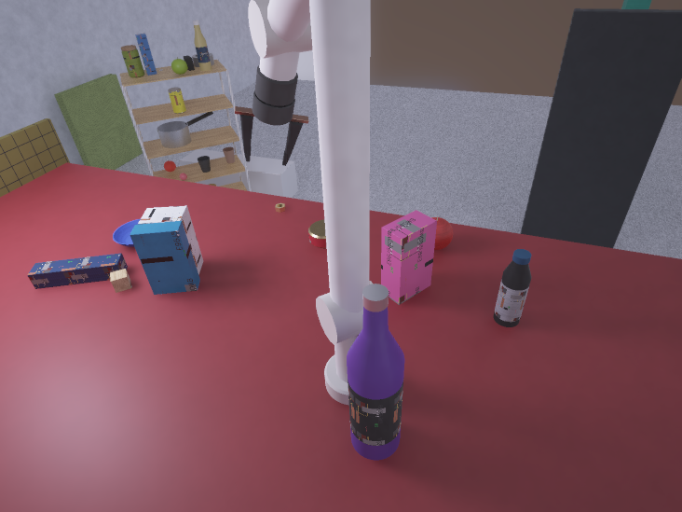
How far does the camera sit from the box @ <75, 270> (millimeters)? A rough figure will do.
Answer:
Its depth is about 1013 mm.
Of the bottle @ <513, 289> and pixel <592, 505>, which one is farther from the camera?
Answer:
That would be the bottle @ <513, 289>.
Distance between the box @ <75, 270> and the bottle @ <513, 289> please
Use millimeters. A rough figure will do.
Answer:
935 mm or so.
